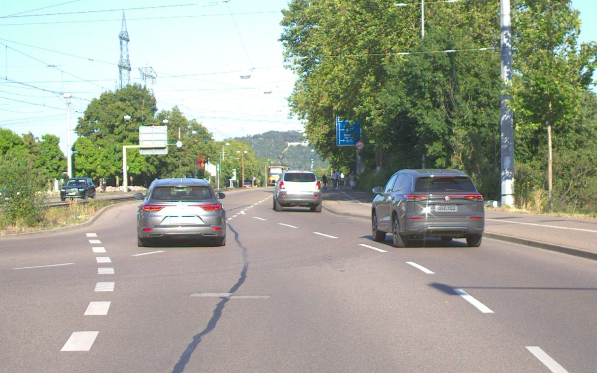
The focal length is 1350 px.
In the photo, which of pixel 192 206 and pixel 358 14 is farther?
pixel 358 14

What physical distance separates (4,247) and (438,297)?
13.4m

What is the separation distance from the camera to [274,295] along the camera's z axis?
17.4 metres

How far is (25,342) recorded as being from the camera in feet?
41.5

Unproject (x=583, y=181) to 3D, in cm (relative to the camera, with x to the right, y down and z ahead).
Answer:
(1108, -18, 5245)

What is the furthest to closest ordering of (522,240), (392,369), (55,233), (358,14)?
(358,14) > (55,233) > (522,240) > (392,369)

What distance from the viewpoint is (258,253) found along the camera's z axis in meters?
25.8

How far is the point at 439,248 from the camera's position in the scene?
27643 millimetres

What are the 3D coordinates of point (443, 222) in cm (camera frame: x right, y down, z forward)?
(289, 70, 2682)

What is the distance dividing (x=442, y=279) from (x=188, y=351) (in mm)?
8001

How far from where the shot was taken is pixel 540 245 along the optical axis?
2863 centimetres

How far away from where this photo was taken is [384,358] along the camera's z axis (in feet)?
37.7

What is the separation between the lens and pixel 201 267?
72.8ft

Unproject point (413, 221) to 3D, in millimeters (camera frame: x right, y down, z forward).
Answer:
(2314, 694, 27112)

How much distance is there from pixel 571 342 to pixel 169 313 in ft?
15.7

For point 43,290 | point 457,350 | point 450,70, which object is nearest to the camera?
point 457,350

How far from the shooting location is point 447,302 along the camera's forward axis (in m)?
16.2

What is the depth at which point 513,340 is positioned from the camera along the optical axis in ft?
41.5

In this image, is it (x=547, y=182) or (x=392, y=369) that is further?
(x=547, y=182)

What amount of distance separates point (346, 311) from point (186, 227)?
1224 centimetres

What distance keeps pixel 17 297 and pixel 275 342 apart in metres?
5.49

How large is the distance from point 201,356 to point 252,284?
7325 mm

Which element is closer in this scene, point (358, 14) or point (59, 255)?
point (59, 255)
